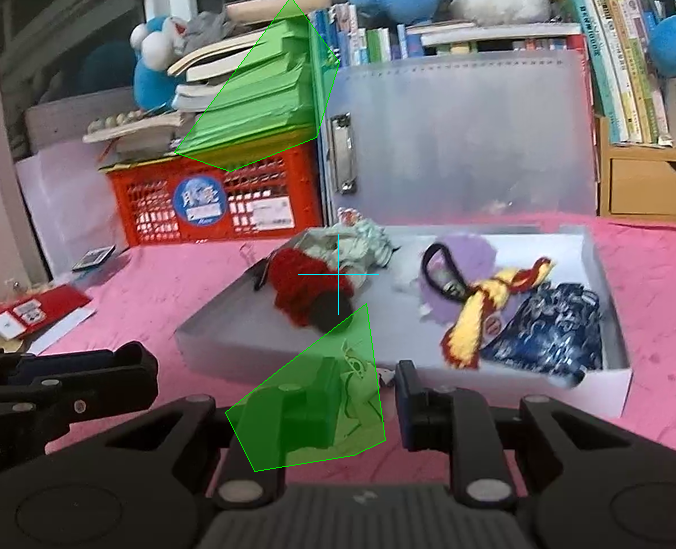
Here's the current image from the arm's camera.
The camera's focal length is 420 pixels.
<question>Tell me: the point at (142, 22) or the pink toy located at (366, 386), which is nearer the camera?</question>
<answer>pink toy located at (366, 386)</answer>
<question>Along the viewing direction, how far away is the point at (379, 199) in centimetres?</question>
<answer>50.5</answer>
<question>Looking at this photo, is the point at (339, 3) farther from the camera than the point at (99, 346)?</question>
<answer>yes</answer>
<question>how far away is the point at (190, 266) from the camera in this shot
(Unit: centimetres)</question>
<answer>52.8</answer>
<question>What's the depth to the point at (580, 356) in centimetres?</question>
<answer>20.9</answer>
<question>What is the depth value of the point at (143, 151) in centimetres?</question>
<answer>61.7</answer>
